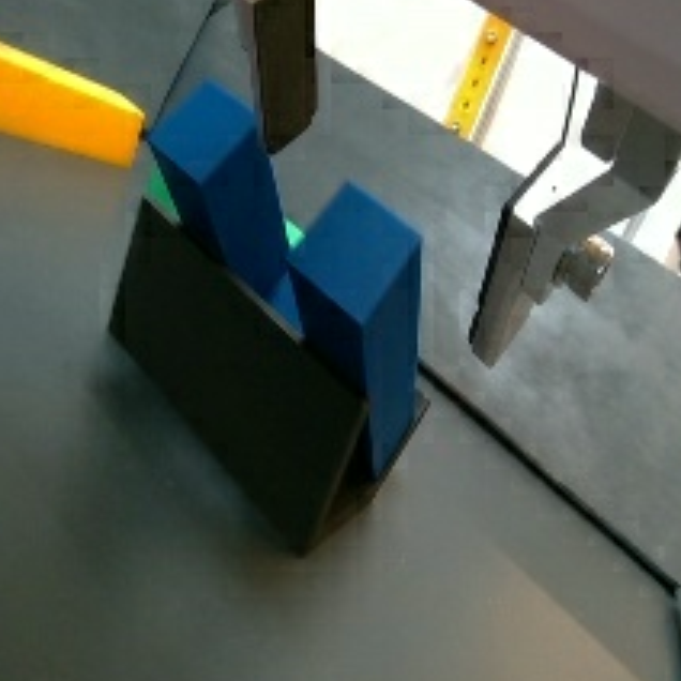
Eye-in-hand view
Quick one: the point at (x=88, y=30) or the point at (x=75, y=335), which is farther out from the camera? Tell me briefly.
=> Probably the point at (x=88, y=30).
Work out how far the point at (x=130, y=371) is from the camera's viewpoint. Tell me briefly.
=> 8.2 inches.
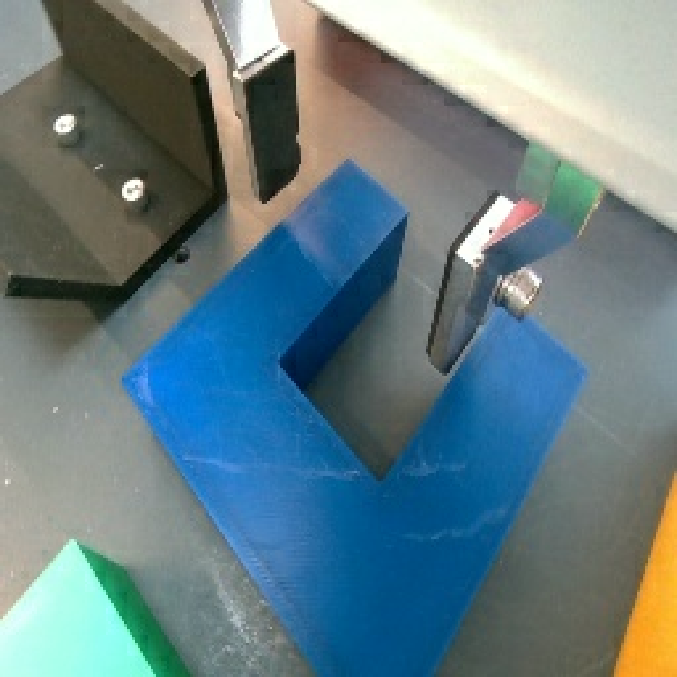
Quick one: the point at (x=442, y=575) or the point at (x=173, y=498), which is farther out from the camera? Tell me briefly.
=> Probably the point at (x=173, y=498).
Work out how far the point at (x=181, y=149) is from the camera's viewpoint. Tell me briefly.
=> 7.1 inches.
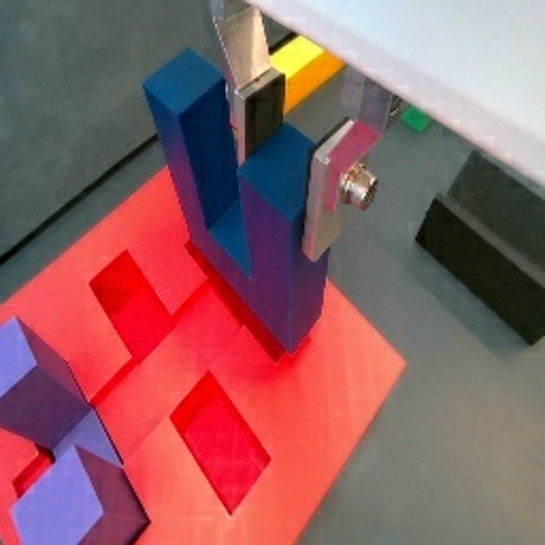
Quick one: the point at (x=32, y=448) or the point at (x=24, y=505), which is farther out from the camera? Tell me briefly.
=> Probably the point at (x=32, y=448).
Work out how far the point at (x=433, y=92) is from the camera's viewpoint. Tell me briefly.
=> 2.5 inches.
